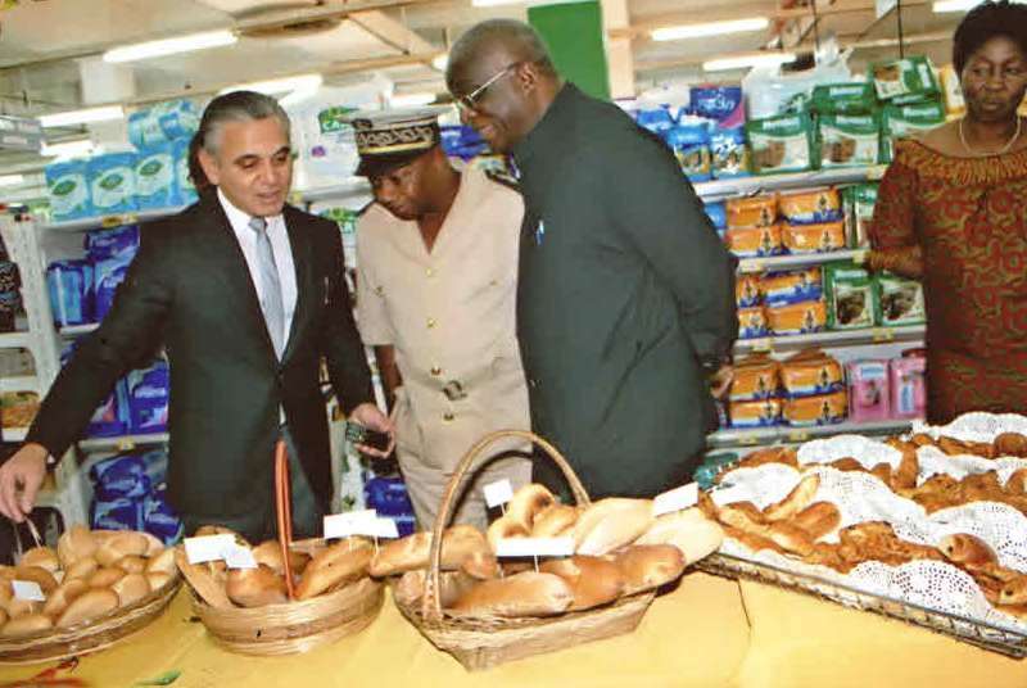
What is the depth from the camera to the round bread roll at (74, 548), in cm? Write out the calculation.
Opposite edges: (57, 552), (95, 535)
Actual span across the line of sight ≈ 8.8 cm
Apparent span = √((95 − 57)² + (552 − 535)²) = 42 px
Focal length ≈ 850 px
Distance = focal length × actual span / apparent span = 850 × 8.8 / 42 = 178.1 cm
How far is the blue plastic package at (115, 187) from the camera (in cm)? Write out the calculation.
Opposite edges: (111, 153), (111, 215)
Actual span across the line of sight ≈ 29.8 cm
Apparent span = 215 − 153 = 62 px
Distance = focal length × actual span / apparent span = 850 × 29.8 / 62 = 408.5 cm
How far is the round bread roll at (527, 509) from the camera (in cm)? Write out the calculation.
Opposite edges: (549, 491), (514, 533)
Actual span across the line of sight ≈ 10.4 cm
Apparent span = √((549 − 514)² + (533 − 491)²) = 55 px
Distance = focal length × actual span / apparent span = 850 × 10.4 / 55 = 160.7 cm
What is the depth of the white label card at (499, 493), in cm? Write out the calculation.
Opposite edges: (483, 498), (513, 488)
Actual span across the line of sight ≈ 5.7 cm
Apparent span = √((513 − 483)² + (498 − 488)²) = 32 px
Distance = focal length × actual span / apparent span = 850 × 5.7 / 32 = 151.4 cm
